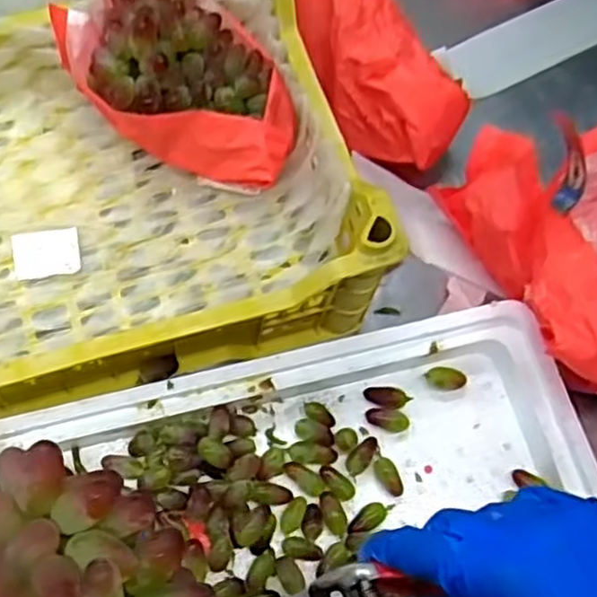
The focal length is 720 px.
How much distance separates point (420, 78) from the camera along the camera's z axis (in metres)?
0.63

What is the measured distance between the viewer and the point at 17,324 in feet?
1.71

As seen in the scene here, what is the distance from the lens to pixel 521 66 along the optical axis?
0.75 meters

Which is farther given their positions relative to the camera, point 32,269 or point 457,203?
point 457,203

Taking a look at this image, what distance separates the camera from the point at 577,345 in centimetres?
48.4

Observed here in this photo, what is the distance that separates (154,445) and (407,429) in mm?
194

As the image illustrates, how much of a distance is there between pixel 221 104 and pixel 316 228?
115mm

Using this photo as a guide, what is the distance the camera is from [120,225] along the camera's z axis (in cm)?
56.1

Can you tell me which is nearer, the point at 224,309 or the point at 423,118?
the point at 224,309

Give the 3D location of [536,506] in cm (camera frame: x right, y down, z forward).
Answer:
(8.8, 7.9, 27.8)

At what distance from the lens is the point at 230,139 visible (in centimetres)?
54.7

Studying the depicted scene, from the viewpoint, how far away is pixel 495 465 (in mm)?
557

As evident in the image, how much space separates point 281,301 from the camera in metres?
0.50

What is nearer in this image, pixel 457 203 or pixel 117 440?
pixel 117 440

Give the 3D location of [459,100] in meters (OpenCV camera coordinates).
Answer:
(0.127, -0.159, 0.635)

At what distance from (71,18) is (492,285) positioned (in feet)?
1.30

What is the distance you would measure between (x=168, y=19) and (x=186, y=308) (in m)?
0.21

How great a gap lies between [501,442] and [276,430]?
0.564 feet

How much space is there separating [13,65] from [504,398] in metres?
0.48

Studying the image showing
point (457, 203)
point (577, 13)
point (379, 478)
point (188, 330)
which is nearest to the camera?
point (188, 330)

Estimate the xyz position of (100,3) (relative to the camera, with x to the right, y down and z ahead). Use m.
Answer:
(-0.154, -0.226, 0.566)

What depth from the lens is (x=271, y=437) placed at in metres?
0.54

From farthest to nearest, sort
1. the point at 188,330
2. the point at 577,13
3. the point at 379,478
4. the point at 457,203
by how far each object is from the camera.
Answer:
the point at 577,13
the point at 457,203
the point at 379,478
the point at 188,330
